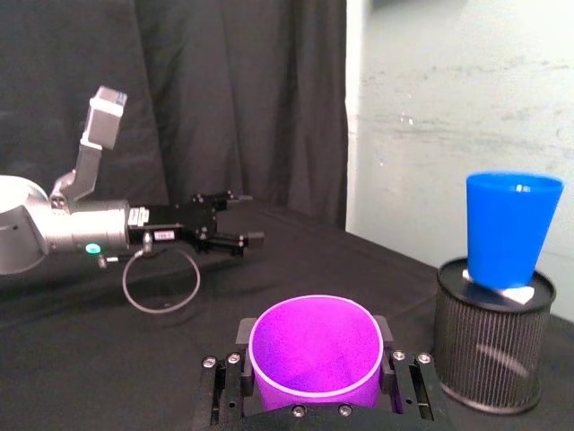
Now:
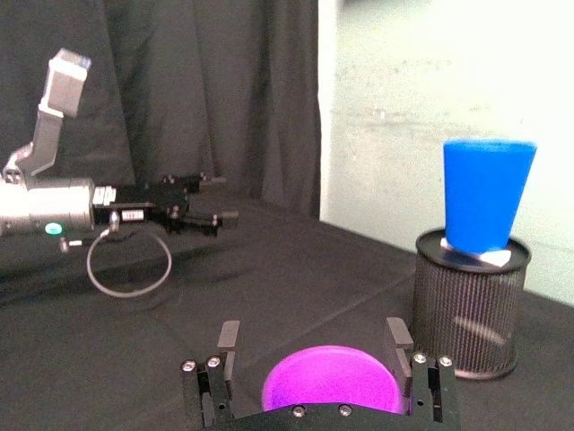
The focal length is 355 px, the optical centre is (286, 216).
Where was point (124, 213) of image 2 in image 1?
[156, 233]
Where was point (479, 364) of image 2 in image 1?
[500, 397]
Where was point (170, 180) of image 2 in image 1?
[199, 199]
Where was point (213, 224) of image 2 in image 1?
[240, 244]
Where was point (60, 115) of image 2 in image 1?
[99, 148]
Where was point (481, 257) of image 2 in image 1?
[503, 293]
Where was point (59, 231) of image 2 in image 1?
[98, 250]
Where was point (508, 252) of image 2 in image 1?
[532, 290]
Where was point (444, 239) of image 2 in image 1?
[466, 270]
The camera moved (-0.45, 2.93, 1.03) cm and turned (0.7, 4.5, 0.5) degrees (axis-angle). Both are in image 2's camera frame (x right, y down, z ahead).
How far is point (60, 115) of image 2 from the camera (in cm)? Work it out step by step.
Same point in image 1: (99, 148)
Lens distortion: small
Without the rotation = (99, 148) rotated by (-0.7, -4.5, -0.5) degrees = (62, 151)
Parallax in y = 151 − 115 = 36 px
Pixels from centre = 151 − 216 = -65 px
Depth = (focal length × move down − pixels from centre × move ahead) / parallax = (355 × 2.93 − (-65) × 1.03) / 36 = (1040.15 − (-66.95)) / 36 = 1107.1 / 36 = 30.8 cm
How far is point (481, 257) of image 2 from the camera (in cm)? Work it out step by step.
Same point in image 1: (503, 293)
Lens distortion: small
Without the rotation = (503, 293) rotated by (-0.7, -4.5, -0.5) degrees = (468, 292)
Parallax in y = 292 − 257 = 35 px
Pixels from centre = 292 − 216 = 76 px
Depth = (focal length × move down − pixels from centre × move ahead) / parallax = (355 × 2.93 − 76 × 1.03) / 35 = (1040.15 − 78.28) / 35 = 961.87 / 35 = 27.5 cm
